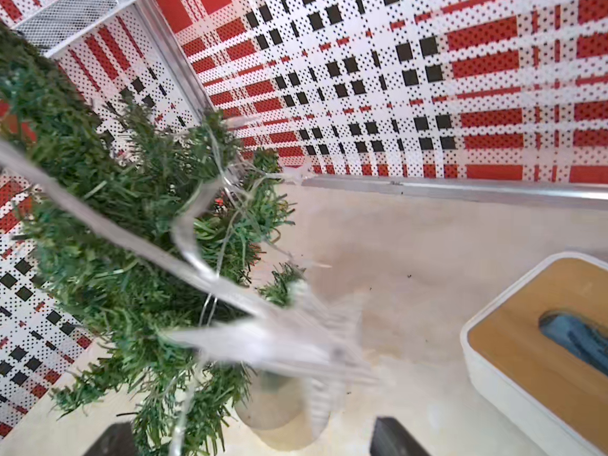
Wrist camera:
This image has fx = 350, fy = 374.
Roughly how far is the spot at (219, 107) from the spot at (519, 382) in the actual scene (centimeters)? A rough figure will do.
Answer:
69 centimeters
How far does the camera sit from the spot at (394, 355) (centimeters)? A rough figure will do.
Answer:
39 centimeters
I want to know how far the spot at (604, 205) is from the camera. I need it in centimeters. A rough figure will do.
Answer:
44 centimeters
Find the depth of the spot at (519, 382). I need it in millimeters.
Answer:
275 millimeters
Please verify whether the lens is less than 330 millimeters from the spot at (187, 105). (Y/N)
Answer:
N
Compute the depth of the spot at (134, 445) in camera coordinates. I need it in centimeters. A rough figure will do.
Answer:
9 centimeters
